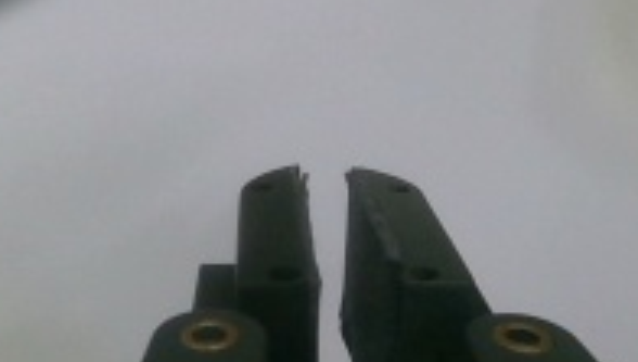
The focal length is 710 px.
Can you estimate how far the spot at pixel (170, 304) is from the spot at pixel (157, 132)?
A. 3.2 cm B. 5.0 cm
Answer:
B.
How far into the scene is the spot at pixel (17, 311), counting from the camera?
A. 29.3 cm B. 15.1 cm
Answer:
B.
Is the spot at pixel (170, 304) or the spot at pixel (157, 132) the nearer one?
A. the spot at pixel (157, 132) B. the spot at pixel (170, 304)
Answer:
B.
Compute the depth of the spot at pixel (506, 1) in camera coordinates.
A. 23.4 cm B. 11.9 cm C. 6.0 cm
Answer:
A.
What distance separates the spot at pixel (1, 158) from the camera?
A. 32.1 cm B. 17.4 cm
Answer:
B.
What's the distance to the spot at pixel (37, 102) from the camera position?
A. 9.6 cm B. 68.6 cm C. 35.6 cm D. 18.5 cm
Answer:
D.
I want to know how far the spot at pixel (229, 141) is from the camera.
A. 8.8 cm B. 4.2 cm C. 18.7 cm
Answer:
C.
